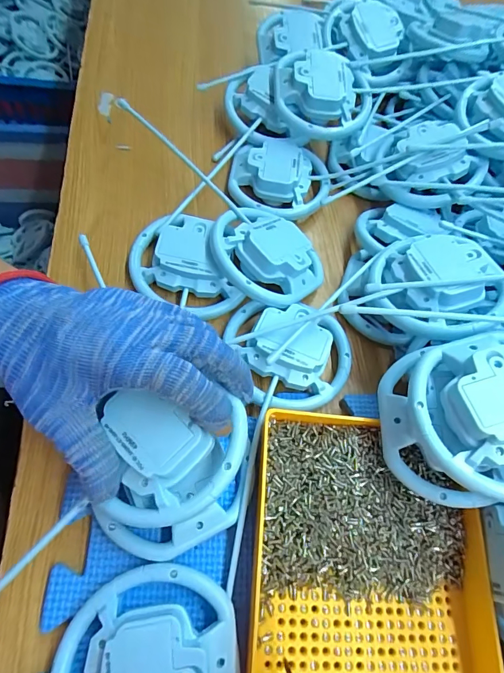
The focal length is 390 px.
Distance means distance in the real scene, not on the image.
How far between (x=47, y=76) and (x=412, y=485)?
1189 mm

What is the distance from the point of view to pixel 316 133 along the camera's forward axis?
39.5 cm

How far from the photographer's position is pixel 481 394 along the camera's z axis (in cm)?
21.2

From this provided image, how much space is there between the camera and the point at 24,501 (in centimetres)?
26.6

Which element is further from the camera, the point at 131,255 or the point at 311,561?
the point at 131,255

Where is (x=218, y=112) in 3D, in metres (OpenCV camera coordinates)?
(-0.034, -0.238, 0.428)

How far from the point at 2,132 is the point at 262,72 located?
71.2 cm

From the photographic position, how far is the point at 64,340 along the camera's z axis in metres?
0.211

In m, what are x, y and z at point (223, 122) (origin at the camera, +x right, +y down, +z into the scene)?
(-0.029, -0.230, 0.433)

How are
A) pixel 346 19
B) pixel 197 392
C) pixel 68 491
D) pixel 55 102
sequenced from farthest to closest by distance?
pixel 55 102 → pixel 346 19 → pixel 68 491 → pixel 197 392

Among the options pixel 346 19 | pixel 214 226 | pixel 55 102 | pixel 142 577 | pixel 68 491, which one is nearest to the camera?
pixel 142 577

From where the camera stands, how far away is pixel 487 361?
0.222 metres

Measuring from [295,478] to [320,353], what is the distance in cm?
9.5

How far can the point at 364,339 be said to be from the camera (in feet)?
1.134

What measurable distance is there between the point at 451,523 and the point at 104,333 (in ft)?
0.820

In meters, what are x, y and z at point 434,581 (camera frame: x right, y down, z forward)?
(0.120, 0.162, 0.248)

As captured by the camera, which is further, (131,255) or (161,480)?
(131,255)

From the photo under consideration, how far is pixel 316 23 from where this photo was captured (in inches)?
18.47

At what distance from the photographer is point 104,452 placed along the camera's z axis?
21.7 centimetres

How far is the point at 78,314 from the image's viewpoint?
220 millimetres

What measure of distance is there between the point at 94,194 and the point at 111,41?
223 mm

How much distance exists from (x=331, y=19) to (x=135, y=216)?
0.347 meters
